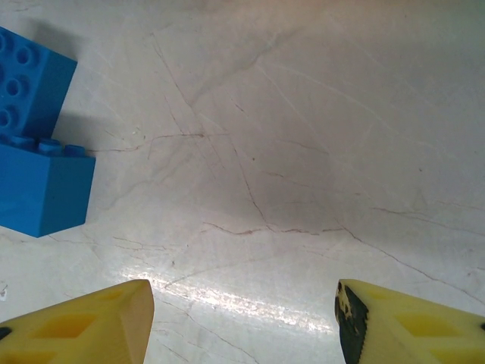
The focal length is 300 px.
If the left side of the image is trimmed away right up to the gripper, is the tall blue brick at (35, 75) removed?
=> yes
Which way does the tall blue brick at (35, 75) travel if it's shoved outward, away from the photo's middle, right or left?
=> left
